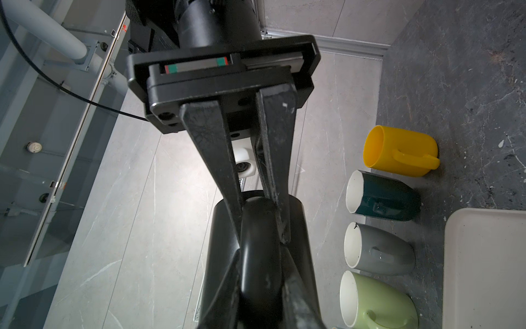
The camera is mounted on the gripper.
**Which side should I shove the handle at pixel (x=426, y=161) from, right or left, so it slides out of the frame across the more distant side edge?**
right

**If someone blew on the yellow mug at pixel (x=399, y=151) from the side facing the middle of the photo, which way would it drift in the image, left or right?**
right

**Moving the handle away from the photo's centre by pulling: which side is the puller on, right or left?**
right

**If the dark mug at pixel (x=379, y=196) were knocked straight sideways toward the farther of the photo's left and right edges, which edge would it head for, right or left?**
left

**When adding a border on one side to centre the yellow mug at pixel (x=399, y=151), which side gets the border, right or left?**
right

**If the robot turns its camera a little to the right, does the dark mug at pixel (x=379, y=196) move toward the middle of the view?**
yes

